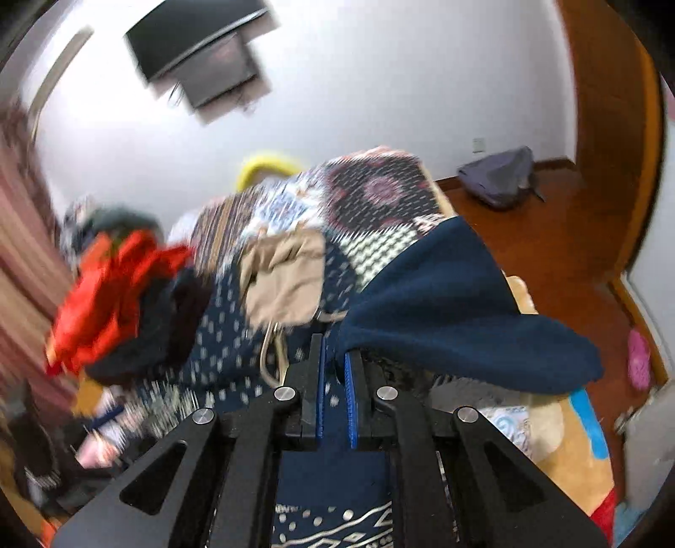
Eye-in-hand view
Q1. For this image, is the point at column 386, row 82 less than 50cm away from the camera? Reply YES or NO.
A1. NO

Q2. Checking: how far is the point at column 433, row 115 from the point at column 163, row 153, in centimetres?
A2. ~142.5cm

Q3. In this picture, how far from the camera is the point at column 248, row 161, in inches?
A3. ~46.8in

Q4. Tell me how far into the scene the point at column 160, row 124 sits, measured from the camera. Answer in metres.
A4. ~0.972m

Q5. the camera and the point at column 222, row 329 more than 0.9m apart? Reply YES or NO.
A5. NO

